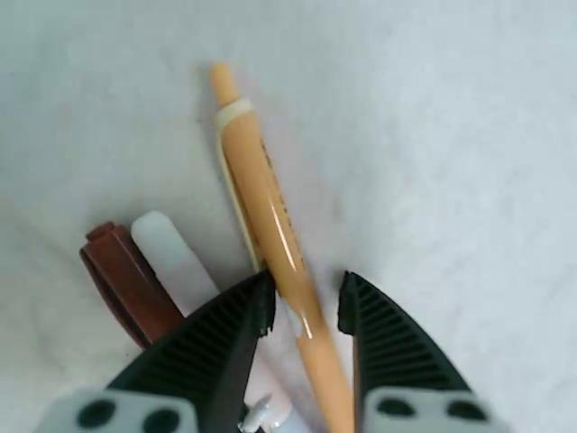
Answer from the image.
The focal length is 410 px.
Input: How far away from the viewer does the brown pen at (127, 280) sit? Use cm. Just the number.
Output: 12.4
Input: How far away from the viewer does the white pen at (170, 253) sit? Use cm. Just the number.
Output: 12.6
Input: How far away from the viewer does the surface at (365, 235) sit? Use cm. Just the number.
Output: 13.8
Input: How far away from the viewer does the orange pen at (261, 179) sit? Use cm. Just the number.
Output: 12.5
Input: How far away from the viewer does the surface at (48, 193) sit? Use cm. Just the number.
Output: 12.3
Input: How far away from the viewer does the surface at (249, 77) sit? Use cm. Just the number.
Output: 12.1
